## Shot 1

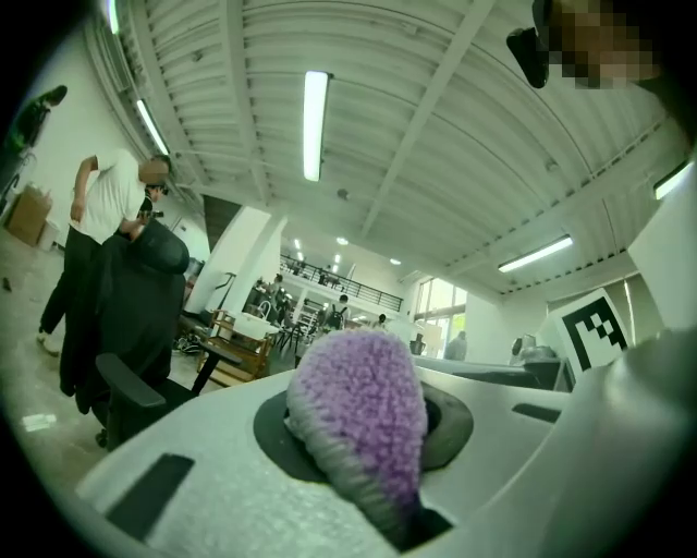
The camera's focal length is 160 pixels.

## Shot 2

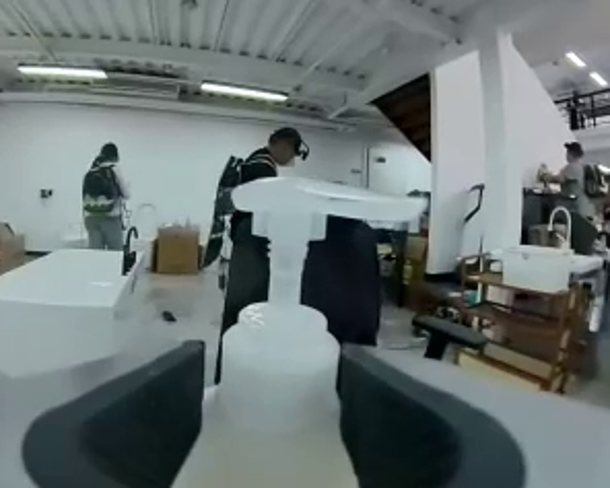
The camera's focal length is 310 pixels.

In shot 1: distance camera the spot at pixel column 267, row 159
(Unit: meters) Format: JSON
{"value_m": 2.04}
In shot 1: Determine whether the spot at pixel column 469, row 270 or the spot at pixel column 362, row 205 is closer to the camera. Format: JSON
{"value": "spot at pixel column 362, row 205"}
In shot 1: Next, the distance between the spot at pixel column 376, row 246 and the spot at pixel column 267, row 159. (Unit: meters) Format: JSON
{"value_m": 2.38}
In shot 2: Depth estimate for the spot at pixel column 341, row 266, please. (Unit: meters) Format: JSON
{"value_m": 1.07}
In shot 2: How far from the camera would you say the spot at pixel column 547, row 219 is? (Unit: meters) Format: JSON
{"value_m": 2.80}
